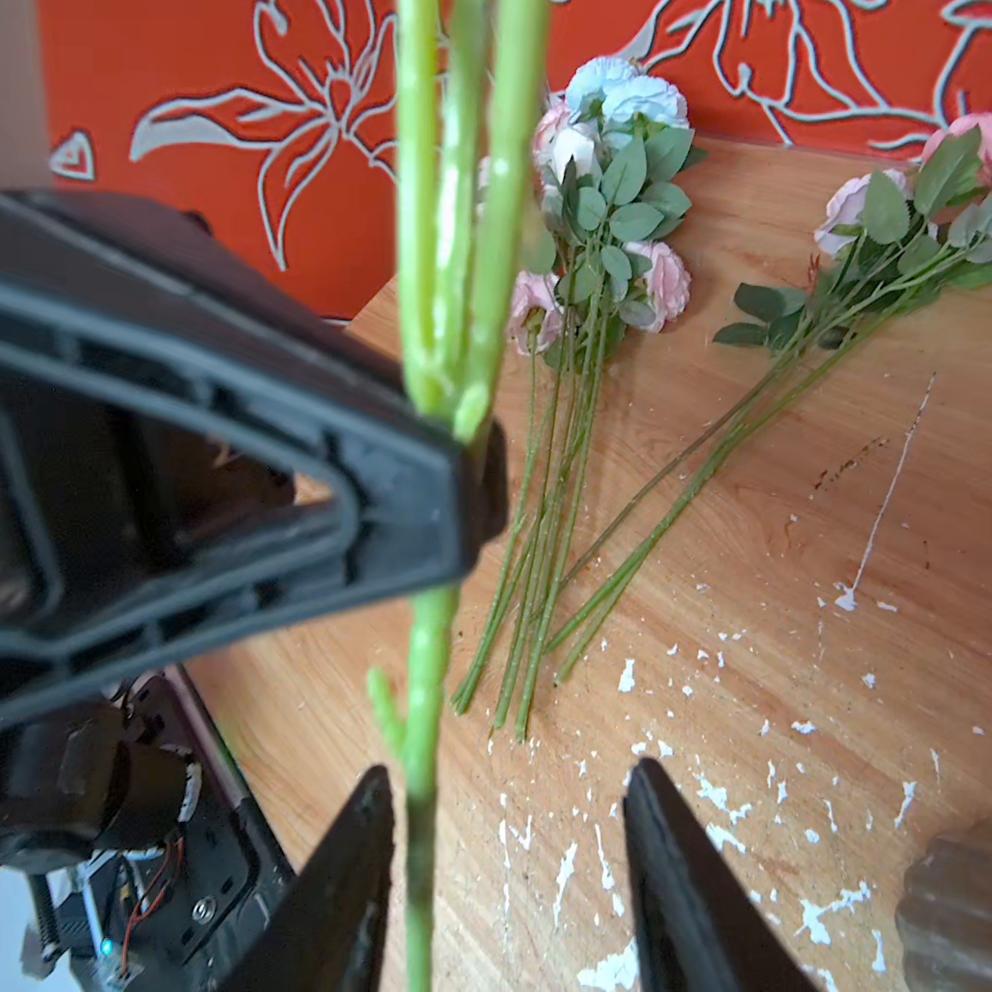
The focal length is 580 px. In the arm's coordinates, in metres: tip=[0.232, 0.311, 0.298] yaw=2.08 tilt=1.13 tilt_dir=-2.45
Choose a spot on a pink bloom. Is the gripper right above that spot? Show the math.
Pink bloom: pixel (666, 276)
Going straight down, the gripper lands at: (506, 789)
Gap right in the picture: about 0.055 m
Gap up in the picture: about 0.376 m
Picture right, in the arm's axes = (cos(yaw), sin(yaw)) = (cos(2.08), sin(2.08)) = (-0.487, 0.873)
Picture up, in the arm's axes = (-sin(yaw), cos(yaw)) = (-0.873, -0.487)
Move = gap right * picture right + gap up * picture up = 0.055 * (-0.487, 0.873) + 0.376 * (-0.873, -0.487) = (-0.355, -0.135) m
Target = tip + move = (0.232, 0.311) + (-0.355, -0.135) = (-0.123, 0.176) m
Distance to move = sqrt((-0.355)^2 + (-0.135)^2) = 0.380 m
Lined up (within 0.02 m)? 0.380 >= 0.02, so no
